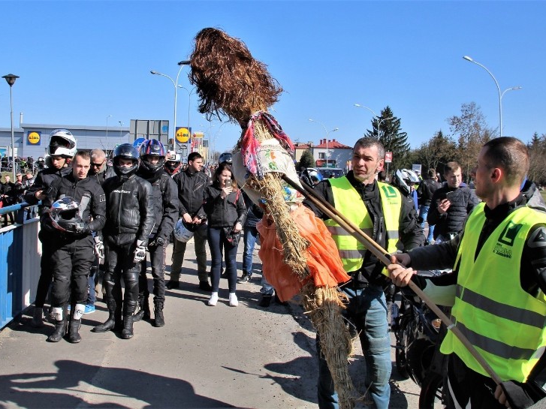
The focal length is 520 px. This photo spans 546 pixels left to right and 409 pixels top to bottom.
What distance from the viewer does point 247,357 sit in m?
5.26

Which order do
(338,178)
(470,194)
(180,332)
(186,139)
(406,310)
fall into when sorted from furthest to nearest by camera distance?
1. (186,139)
2. (470,194)
3. (180,332)
4. (406,310)
5. (338,178)

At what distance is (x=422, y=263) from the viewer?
3.01 metres

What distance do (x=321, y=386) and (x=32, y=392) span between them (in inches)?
95.9

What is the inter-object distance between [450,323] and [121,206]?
4.19 m

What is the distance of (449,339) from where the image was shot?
2.70 meters

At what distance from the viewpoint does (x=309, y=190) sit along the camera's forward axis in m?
3.22

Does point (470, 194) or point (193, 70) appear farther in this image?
point (470, 194)

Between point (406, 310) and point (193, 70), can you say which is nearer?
point (193, 70)

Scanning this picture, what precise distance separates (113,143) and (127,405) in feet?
222

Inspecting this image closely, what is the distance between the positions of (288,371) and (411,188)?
30.0 ft

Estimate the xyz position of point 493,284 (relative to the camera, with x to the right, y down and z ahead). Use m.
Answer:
(0.99, 0.36, 2.35)

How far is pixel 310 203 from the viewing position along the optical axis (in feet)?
11.5

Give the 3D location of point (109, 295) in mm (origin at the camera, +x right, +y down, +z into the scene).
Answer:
(-1927, 1070, 6014)

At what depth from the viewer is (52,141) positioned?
20.2 ft

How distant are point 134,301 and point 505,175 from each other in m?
4.35

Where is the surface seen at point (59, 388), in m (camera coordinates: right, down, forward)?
(-1.81, 1.56, 4.31)

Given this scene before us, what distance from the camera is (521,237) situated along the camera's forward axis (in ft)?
7.45

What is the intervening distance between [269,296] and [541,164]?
183ft

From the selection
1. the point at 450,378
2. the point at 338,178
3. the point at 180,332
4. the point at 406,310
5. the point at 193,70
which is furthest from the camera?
the point at 180,332

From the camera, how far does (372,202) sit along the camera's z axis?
382 centimetres

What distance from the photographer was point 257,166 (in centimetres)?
315

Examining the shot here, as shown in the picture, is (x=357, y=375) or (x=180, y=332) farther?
(x=180, y=332)
